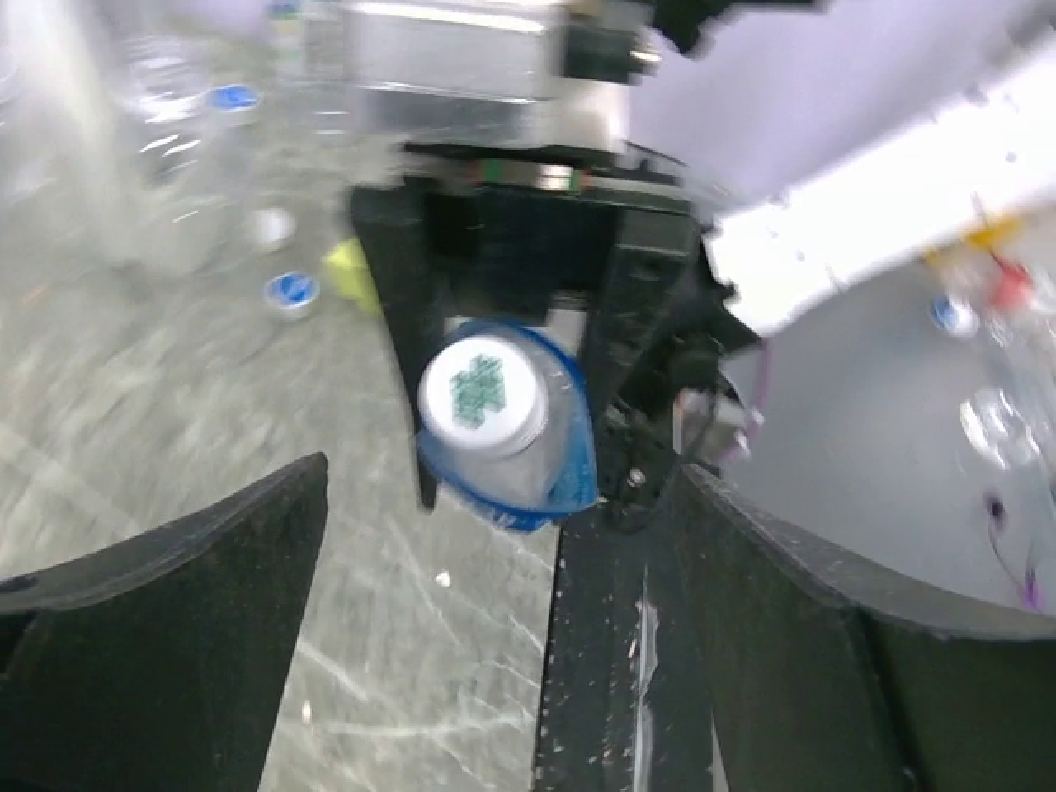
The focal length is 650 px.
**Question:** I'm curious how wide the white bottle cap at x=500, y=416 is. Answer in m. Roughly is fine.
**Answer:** roughly 0.03 m

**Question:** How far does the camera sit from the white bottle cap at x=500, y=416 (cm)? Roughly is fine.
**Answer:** roughly 16 cm

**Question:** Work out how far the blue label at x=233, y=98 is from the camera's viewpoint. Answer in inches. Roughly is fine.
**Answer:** roughly 20 in

